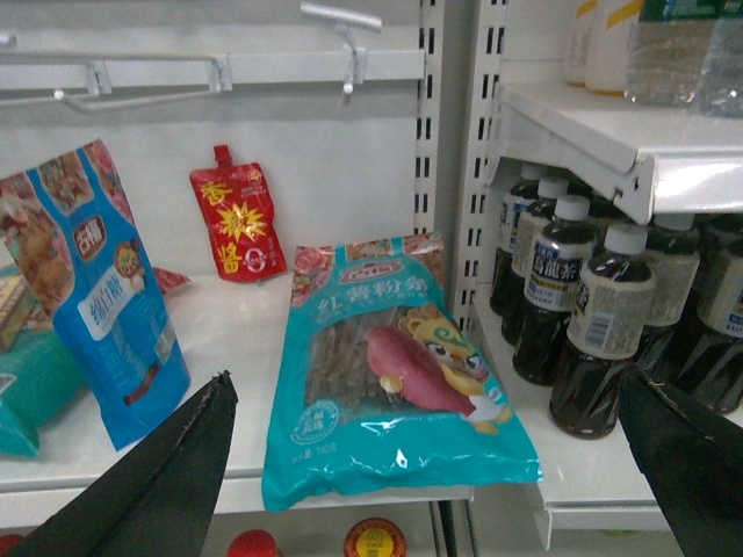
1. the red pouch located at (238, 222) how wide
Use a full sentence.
Side to side, the width of the red pouch located at (238, 222) is about 8.9cm.
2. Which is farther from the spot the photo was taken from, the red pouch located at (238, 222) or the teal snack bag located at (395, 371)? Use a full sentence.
Of the red pouch located at (238, 222) and the teal snack bag located at (395, 371), the one sitting further away is the red pouch.
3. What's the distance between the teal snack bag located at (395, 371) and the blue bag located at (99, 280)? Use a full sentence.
In the real scene, the teal snack bag located at (395, 371) and the blue bag located at (99, 280) are separated by 24.0cm, point to point.
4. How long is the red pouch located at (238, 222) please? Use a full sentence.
At full length, the red pouch located at (238, 222) measures close to 17.3cm.
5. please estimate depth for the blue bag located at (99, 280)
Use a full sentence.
In camera coordinates, the blue bag located at (99, 280) has a depth of 34.8cm.
